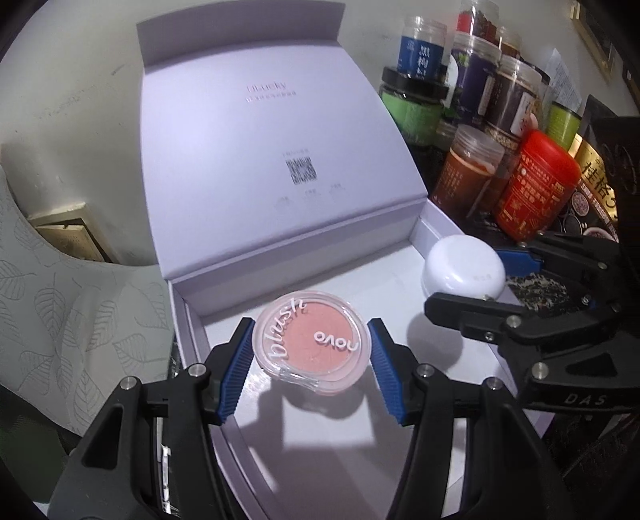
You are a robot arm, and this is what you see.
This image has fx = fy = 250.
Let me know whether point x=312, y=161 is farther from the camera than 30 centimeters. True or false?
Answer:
false
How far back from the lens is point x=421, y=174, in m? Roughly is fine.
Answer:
0.25 meters
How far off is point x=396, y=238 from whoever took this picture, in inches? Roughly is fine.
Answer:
9 inches
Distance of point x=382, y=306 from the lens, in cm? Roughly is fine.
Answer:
20 centimeters
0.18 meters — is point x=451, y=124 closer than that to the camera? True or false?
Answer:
false
